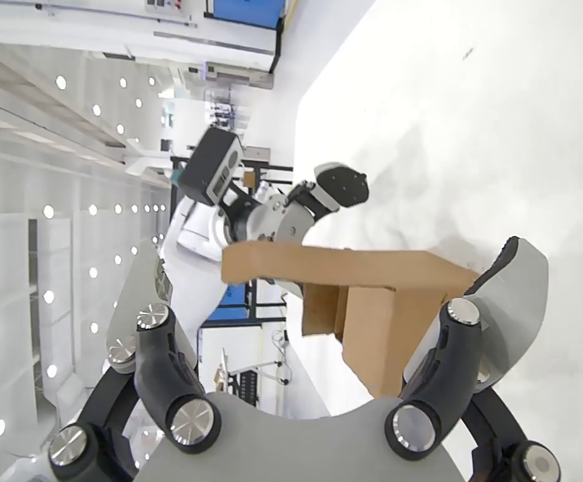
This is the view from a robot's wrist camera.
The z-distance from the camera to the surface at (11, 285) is 380 centimeters.
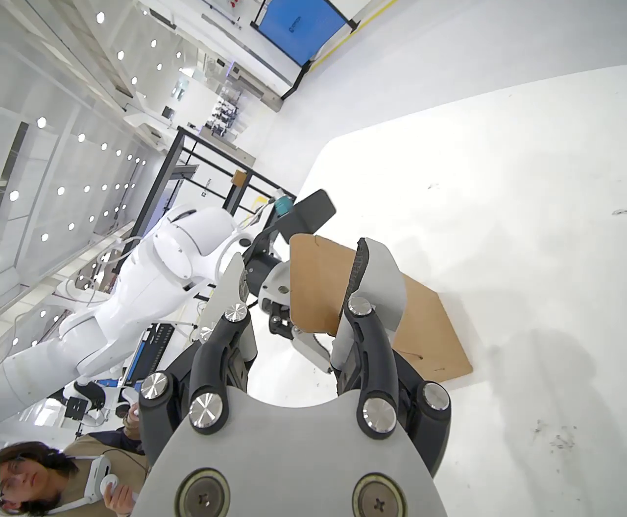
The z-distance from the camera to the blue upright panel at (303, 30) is 297 centimeters.
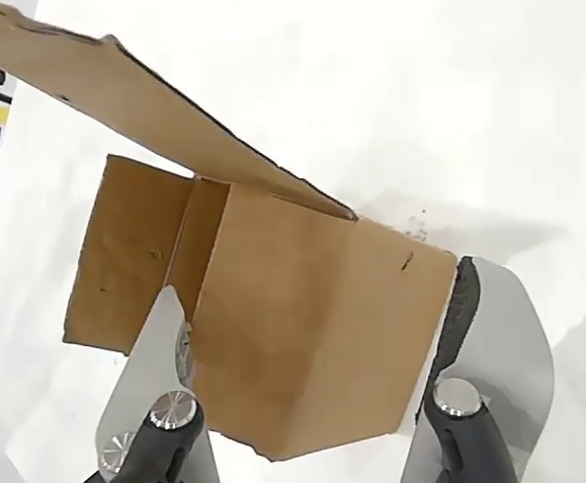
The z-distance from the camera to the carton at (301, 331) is 15 centimeters.
